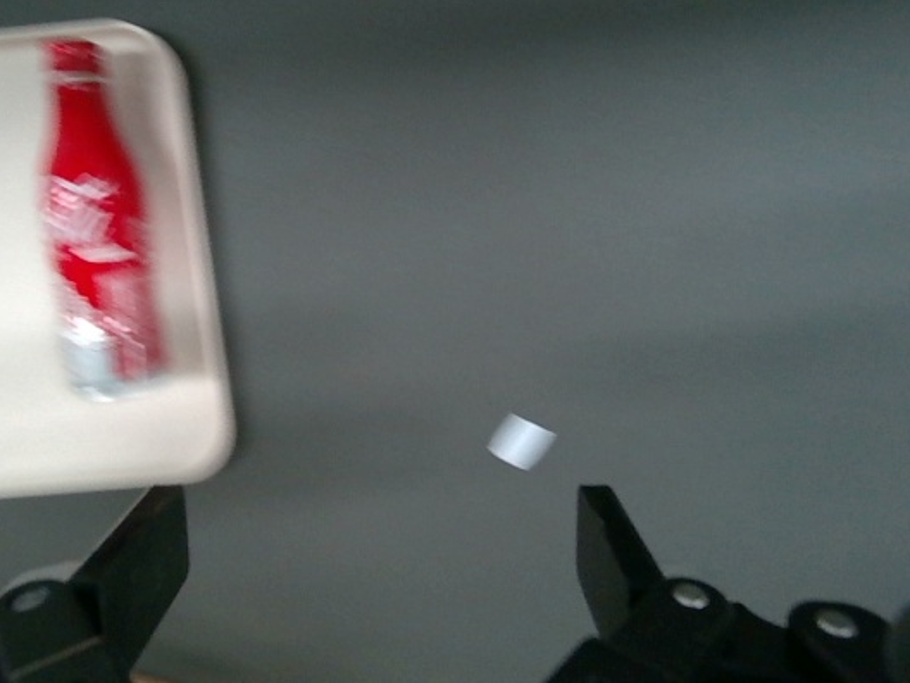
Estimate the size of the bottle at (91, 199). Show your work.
Actual size: about 19.6 cm
Opposite edges: (72, 40), (116, 396)
Size in the image = sqrt((116 - 72)^2 + (396 - 40)^2) = 359 px
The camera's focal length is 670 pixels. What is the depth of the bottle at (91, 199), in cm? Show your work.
Distance = focal length * actual size / size in the image = 670 * 19.6 / 359 = 36.6 cm
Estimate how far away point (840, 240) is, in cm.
39.0
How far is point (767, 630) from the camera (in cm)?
9.6
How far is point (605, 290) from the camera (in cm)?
39.3
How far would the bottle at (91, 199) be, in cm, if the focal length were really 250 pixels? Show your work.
Distance = focal length * actual size / size in the image = 250 * 19.6 / 359 = 13.6 cm
